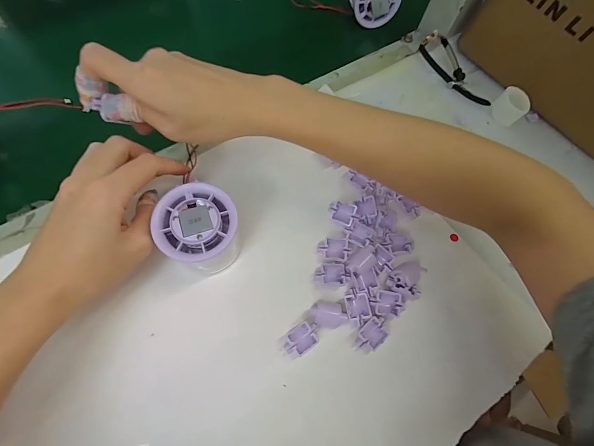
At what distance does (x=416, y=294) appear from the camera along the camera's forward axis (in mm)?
257

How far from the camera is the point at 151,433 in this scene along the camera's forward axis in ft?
0.71

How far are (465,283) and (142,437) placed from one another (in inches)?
11.03

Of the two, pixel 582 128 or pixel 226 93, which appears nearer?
pixel 226 93

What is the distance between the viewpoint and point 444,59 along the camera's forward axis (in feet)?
1.20

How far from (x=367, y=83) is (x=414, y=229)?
0.580 feet

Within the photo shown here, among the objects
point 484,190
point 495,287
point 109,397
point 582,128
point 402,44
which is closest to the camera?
point 484,190

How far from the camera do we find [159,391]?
226 mm

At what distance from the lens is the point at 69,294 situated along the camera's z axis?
17.8 centimetres

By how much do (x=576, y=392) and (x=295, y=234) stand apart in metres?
0.21

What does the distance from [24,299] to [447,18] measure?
1.526ft

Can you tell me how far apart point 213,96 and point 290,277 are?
0.16 m

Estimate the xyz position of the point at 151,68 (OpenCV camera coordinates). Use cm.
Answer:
(-9.3, -9.9, 19.8)

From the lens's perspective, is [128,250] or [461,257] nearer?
[128,250]

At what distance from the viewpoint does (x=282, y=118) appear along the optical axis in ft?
0.69

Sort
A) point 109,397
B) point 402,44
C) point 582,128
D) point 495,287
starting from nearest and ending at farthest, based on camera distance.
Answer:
1. point 109,397
2. point 495,287
3. point 402,44
4. point 582,128

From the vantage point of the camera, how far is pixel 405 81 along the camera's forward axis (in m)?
0.35

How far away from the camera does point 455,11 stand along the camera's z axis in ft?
1.13

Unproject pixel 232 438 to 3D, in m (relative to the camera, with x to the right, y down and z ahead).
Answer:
(-0.047, 0.158, 0.226)

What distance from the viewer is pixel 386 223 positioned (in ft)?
0.94

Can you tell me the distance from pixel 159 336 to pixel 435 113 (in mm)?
343

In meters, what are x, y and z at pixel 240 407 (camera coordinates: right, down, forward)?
(-0.043, 0.141, 0.236)

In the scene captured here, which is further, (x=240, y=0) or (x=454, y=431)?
(x=240, y=0)
